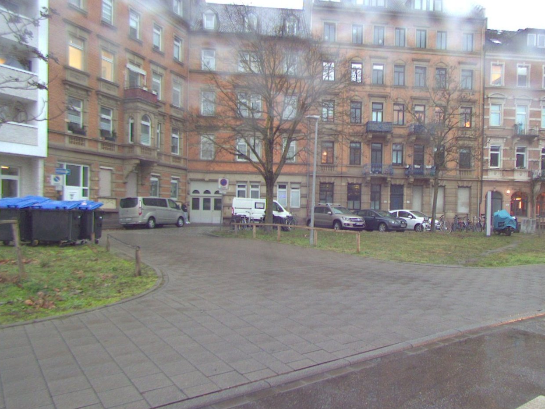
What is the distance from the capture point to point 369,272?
9.79m

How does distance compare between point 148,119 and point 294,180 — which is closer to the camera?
point 148,119

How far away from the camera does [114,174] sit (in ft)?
100

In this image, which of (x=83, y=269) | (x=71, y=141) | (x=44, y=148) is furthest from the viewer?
(x=71, y=141)

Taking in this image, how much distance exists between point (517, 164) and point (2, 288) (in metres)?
41.5

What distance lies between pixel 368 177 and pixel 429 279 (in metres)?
29.1

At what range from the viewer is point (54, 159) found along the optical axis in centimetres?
2647

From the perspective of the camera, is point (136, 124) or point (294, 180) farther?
point (294, 180)

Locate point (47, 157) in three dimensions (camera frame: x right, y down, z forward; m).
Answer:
(-12.70, -2.57, 26.09)

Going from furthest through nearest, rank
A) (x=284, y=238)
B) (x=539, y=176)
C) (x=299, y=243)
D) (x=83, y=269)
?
(x=539, y=176)
(x=284, y=238)
(x=299, y=243)
(x=83, y=269)

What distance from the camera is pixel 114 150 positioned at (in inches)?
1199

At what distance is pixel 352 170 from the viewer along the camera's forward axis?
3801 cm

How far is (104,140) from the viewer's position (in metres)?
29.6

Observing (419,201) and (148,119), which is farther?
(419,201)

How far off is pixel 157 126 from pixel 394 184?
20481 mm

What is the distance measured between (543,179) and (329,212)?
24.6 metres

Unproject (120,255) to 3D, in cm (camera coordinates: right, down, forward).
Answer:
(-425, 139, 1264)

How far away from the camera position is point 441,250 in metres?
14.6

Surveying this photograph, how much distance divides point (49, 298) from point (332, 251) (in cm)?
864

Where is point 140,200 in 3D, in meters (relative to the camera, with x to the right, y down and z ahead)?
(-7.99, -0.25, 27.44)

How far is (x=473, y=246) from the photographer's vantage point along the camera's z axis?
16.7 m

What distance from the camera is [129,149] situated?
31.1 meters

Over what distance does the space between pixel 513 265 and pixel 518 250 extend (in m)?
5.28
